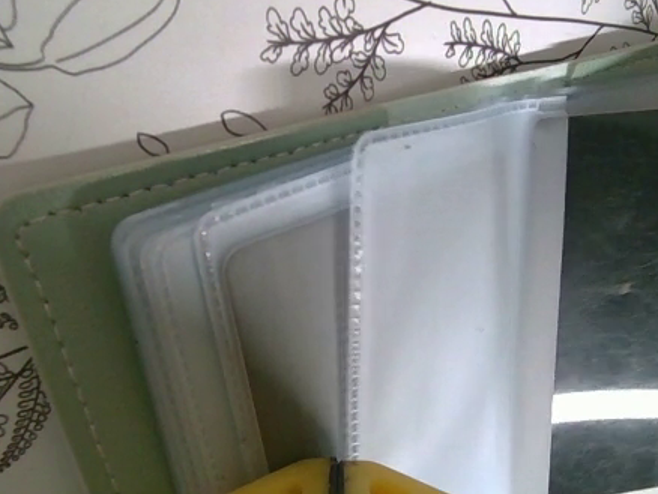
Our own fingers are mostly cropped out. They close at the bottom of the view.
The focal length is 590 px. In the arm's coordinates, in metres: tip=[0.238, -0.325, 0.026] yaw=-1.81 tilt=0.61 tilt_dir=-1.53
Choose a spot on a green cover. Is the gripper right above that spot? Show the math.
Green cover: pixel (53, 230)
Where the gripper would land: (310, 467)
Error right in the image ≈ -0.035 m
Error up in the image ≈ 0.045 m
Image right, in the arm's axes = (cos(yaw), sin(yaw)) = (cos(-1.81), sin(-1.81)) = (-0.237, -0.972)
Image up, in the arm's axes = (-sin(yaw), cos(yaw)) = (0.972, -0.237)
Move = error right × image right + error up × image up = -0.035 × (-0.237, -0.972) + 0.045 × (0.972, -0.237) = (0.052, 0.023) m
Target = tip + move = (0.238, -0.325) + (0.052, 0.023) = (0.290, -0.302) m
Distance to move = √(0.052² + 0.023²) = 0.057 m
Lined up (within 0.02 m)? 0.057 ≥ 0.02, so no
